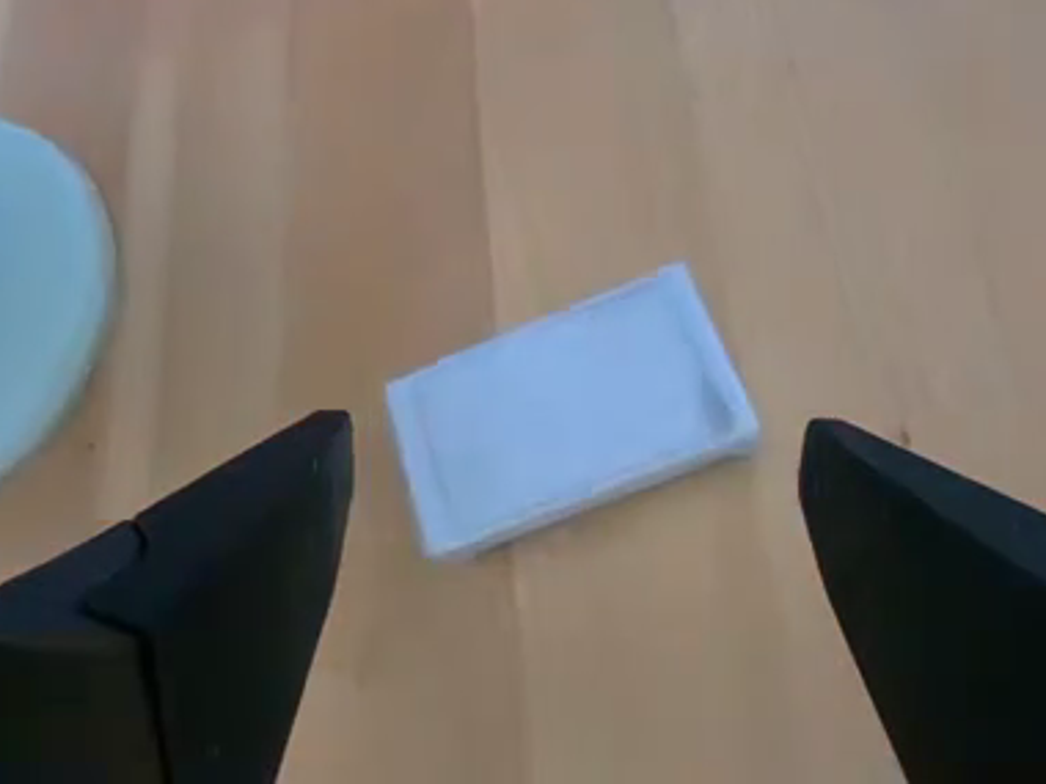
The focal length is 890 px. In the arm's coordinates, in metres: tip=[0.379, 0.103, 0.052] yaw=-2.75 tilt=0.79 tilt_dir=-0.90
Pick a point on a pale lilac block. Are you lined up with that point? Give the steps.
Pale lilac block: at (571, 411)
Spot straight below the gripper: (638, 528)
Error right in the image ≈ -0.009 m
Error up in the image ≈ 0.019 m
Image right, in the arm's axes = (cos(yaw), sin(yaw)) = (cos(-2.75), sin(-2.75)) = (-0.924, -0.382)
Image up, in the arm's axes = (-sin(yaw), cos(yaw)) = (0.382, -0.924)
Move = error right × image right + error up × image up = -0.009 × (-0.924, -0.382) + 0.019 × (0.382, -0.924) = (0.016, -0.014) m
Goal = tip + move = (0.379, 0.103) + (0.016, -0.014) = (0.395, 0.089) m
Distance to move = √(0.016² + (-0.014)²) = 0.021 m
Lined up (within 0.02 m)? 0.021 ≥ 0.02, so no
